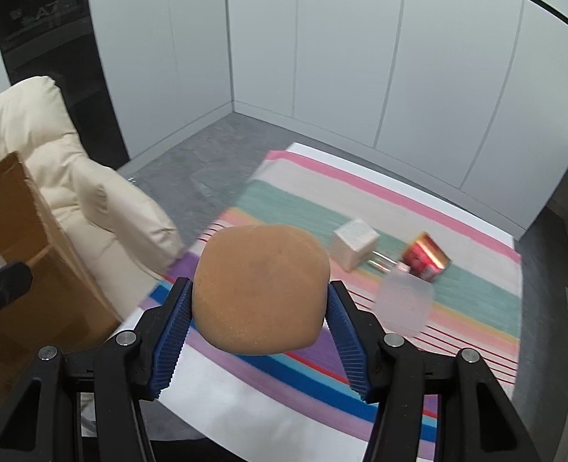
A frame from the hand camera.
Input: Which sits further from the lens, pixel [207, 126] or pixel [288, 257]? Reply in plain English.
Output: Pixel [207, 126], I'd say.
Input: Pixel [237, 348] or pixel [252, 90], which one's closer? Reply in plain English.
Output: Pixel [237, 348] is the nearer one.
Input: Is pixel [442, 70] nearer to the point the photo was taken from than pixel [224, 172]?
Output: yep
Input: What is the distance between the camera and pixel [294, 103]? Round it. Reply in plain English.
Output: Estimated at 1.4 metres.
